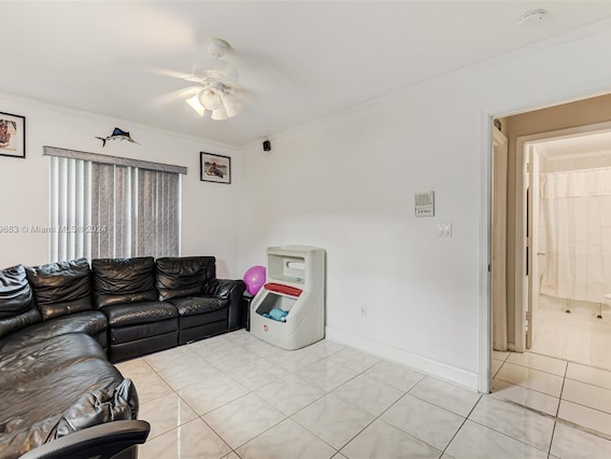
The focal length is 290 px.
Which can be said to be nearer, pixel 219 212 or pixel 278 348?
pixel 278 348

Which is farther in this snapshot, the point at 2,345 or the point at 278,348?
the point at 278,348

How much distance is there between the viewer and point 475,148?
2285 mm

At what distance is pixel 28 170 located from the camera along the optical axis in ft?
10.1

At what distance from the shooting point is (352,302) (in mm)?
3150

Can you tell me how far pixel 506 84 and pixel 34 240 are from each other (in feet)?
15.0

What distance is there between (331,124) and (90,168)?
9.29 feet

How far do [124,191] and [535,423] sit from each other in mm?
4523

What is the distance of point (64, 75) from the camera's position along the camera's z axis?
2.57 m

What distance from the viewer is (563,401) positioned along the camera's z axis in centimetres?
210

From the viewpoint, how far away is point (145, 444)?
5.68 ft

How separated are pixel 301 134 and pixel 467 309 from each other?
2677 millimetres

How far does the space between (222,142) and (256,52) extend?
2558 millimetres

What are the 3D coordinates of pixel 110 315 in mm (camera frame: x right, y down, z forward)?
(-1850, 813, 2849)

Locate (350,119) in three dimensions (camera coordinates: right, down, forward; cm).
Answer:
(48, -119, 316)

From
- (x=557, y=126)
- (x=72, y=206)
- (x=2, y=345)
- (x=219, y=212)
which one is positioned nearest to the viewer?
(x=2, y=345)

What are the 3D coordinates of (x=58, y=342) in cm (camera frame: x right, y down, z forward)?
(-179, 82, 219)

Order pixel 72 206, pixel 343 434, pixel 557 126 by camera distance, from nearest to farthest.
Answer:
pixel 343 434 < pixel 557 126 < pixel 72 206

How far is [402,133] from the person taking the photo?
272 centimetres

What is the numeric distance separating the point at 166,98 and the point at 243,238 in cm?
231

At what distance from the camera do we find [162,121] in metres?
3.65

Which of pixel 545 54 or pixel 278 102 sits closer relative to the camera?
pixel 545 54

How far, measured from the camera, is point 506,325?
2977 millimetres
